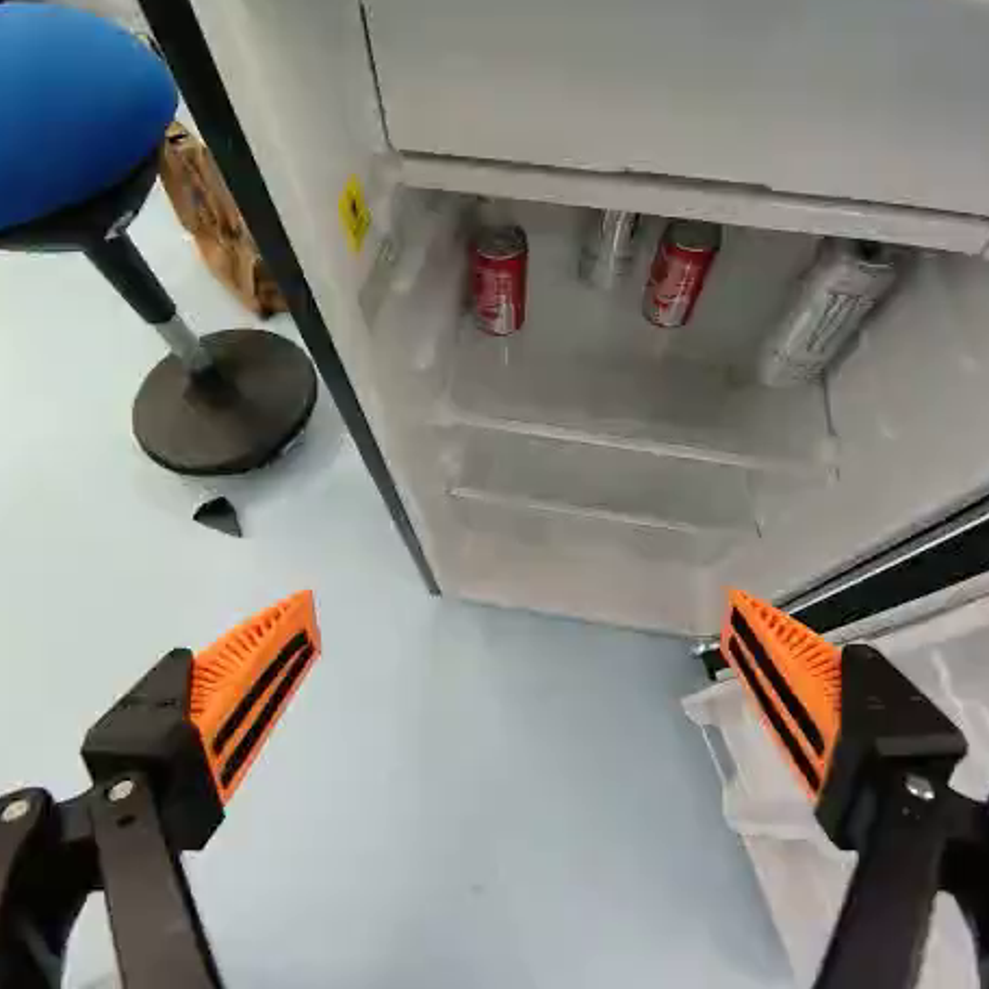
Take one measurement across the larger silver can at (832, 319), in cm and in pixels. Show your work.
Physical size ≈ 6.0 cm
Endpoints: (797, 297), (854, 333)
Size in pixels = √((854 − 797)² + (333 − 297)²) = 67 px
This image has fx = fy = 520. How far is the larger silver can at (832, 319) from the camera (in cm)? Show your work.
Depth = focal length × physical size / size in pixels = 520 × 6.0 / 67 = 46.6 cm
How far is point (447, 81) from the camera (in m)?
0.250
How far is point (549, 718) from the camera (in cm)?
73.3
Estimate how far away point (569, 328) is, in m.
0.619
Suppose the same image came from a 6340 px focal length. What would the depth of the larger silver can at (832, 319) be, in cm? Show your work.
Depth = focal length × physical size / size in pixels = 6340 × 6.0 / 67 = 567.8 cm
